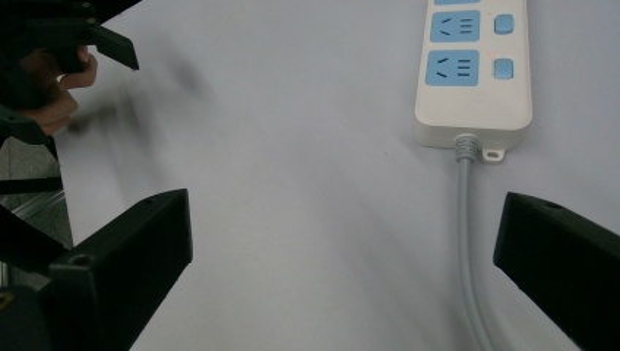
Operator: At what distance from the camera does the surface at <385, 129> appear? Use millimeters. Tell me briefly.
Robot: Roughly 249 mm from the viewpoint.
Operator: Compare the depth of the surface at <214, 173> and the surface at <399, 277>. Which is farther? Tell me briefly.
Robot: It's the surface at <214, 173>.
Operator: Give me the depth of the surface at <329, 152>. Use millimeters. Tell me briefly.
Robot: About 252 mm.
